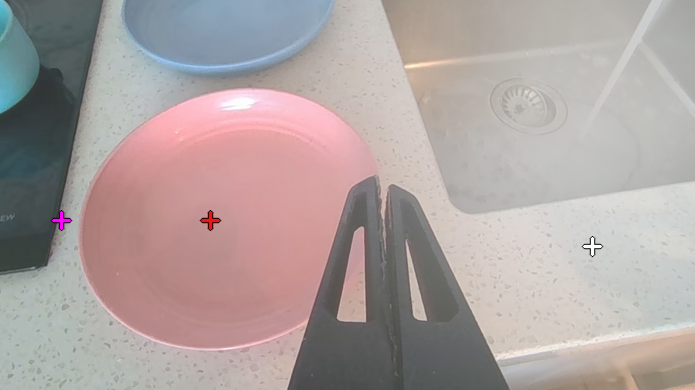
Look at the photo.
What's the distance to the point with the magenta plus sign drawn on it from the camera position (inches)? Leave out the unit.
12.3

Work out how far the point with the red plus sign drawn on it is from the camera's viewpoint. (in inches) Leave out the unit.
12.0

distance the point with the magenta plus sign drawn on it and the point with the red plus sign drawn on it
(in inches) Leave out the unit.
4.5

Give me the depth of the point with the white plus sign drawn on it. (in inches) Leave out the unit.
11.8

